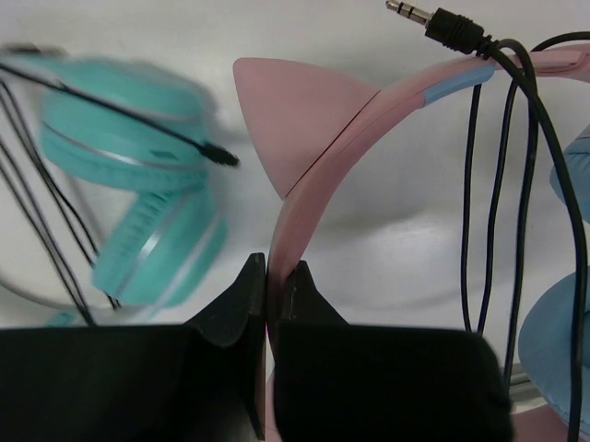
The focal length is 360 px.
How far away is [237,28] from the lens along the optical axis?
21.6 centimetres

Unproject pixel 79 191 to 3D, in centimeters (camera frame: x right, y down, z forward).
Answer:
(-14.2, -2.1, 23.6)

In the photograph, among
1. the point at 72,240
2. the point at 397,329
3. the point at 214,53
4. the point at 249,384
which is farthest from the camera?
the point at 72,240

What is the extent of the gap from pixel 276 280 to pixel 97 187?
0.173 metres

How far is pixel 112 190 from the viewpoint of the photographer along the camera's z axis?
239mm

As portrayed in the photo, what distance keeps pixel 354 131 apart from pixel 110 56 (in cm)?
18.0

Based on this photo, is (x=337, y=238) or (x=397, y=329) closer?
(x=397, y=329)

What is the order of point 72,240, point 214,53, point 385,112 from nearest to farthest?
point 385,112, point 214,53, point 72,240

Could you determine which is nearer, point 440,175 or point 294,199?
point 294,199

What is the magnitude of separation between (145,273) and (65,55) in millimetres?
141

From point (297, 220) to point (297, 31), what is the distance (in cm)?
15.5

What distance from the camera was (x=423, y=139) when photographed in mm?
250

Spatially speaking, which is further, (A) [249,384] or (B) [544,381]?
(B) [544,381]

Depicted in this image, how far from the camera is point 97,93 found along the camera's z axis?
15.1 centimetres

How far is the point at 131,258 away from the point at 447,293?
24.1 centimetres

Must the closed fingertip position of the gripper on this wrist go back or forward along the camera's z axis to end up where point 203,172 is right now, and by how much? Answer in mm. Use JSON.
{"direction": "forward", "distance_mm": 47}

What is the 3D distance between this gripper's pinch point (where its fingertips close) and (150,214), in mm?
72

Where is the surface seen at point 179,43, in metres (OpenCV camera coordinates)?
(-0.069, -0.108, 0.215)

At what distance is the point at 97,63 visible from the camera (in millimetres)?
154

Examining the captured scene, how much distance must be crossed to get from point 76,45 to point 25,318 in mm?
179

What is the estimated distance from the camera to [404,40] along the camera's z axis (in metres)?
0.228

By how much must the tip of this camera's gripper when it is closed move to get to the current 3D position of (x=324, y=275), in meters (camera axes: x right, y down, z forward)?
(0.029, 0.023, 0.129)

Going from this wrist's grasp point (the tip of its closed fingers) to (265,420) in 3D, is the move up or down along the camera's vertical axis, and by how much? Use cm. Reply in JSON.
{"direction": "down", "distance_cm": 4.1}

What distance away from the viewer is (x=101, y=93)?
151 mm

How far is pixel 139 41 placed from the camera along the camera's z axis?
213mm

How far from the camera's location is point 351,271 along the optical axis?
10.99 inches

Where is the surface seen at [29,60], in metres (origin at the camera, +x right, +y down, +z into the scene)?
(-0.117, -0.072, 0.157)
